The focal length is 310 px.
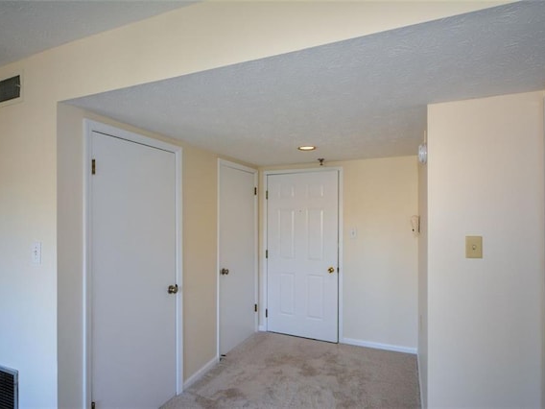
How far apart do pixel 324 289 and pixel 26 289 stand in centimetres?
276

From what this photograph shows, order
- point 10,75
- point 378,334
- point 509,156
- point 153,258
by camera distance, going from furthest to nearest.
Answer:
1. point 378,334
2. point 153,258
3. point 10,75
4. point 509,156

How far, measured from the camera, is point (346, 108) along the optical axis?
1.73m

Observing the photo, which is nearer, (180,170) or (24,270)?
(24,270)

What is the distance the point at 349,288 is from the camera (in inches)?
137

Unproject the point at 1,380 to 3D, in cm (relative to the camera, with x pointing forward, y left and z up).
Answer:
(183, 159, -103)

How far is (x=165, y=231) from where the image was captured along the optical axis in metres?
2.40

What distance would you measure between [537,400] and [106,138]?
2713mm

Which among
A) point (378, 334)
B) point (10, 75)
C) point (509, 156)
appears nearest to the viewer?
point (509, 156)

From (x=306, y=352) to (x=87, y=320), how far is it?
2228 millimetres

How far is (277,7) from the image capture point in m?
1.13

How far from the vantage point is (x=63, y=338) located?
5.49 feet

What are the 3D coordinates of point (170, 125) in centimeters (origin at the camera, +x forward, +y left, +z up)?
(211, 69, 54)

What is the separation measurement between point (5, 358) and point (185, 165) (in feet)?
5.56

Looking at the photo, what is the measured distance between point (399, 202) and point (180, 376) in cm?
264

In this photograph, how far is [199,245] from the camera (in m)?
2.81

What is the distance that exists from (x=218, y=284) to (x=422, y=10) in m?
2.73

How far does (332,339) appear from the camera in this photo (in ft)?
11.6

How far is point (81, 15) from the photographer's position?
133 centimetres

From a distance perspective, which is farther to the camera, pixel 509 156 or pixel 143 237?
pixel 143 237

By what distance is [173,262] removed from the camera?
8.10ft

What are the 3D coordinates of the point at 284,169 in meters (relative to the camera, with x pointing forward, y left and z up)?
(3.77, -0.15, 0.43)

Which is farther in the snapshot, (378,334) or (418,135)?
(378,334)
